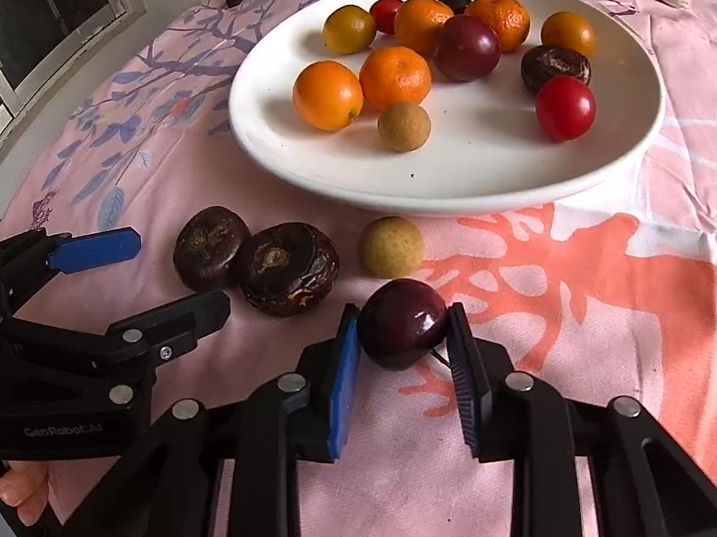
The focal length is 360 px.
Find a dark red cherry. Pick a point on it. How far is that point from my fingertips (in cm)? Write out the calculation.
Where the fingertips would meet: pixel (409, 322), depth ~ 12.9 cm
Dark red cherry: pixel (403, 323), depth ~ 10.9 cm
Ahead = object depth - fingertip depth = 10.9 - 12.9 = -2.0 cm
Right of the fingertips ~ -0.2 cm
Down from the fingertips ~ -0.6 cm
Total distance = sqrt(ahead**2 + right**2 + down**2) = sqrt((-2.0)**2 + (-0.2)**2 + (-0.6)**2) = 2.1 cm
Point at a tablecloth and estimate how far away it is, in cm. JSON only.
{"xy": [705, 169], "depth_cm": 15.3}
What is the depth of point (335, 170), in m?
0.171
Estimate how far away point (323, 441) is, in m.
0.064
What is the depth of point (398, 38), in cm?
21.9
